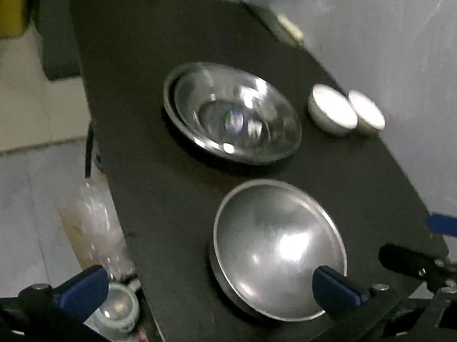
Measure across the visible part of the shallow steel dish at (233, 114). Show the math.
Physical span ≈ 17.4 cm
Opposite edges: (164, 90), (300, 138)
Span in pixels = √((300 - 164)² + (138 - 90)²) = 144 px
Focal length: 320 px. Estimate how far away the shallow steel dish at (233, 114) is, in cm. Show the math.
Depth = focal length · physical span / span in pixels = 320 · 17.4 / 144 = 38.7 cm
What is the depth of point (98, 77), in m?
0.374
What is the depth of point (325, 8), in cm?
56.1
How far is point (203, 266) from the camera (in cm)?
28.4
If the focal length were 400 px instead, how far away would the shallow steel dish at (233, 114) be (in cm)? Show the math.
Depth = focal length · physical span / span in pixels = 400 · 17.4 / 144 = 48.3 cm
